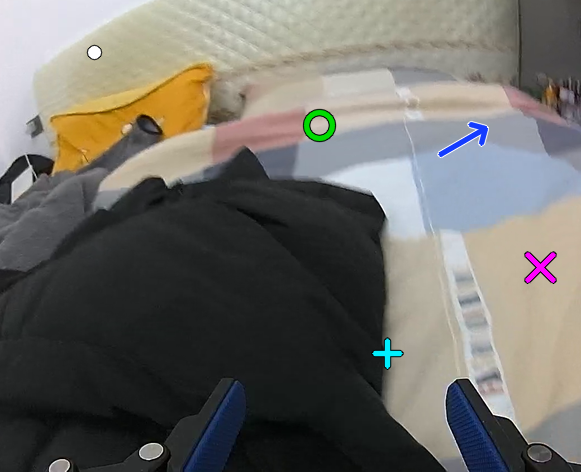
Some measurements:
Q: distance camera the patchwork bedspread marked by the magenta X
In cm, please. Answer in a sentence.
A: It's about 27.1 cm away.
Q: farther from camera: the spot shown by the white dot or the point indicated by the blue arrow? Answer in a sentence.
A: The farther one is the spot shown by the white dot.
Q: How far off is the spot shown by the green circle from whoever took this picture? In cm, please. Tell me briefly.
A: Estimated at 64.1 cm.
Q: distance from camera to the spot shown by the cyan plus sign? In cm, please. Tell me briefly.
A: Roughly 24.5 cm.
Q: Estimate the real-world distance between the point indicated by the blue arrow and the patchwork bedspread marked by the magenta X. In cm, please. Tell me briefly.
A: ~34.6 cm
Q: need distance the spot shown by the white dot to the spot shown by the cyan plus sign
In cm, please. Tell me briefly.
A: About 132.5 cm apart.
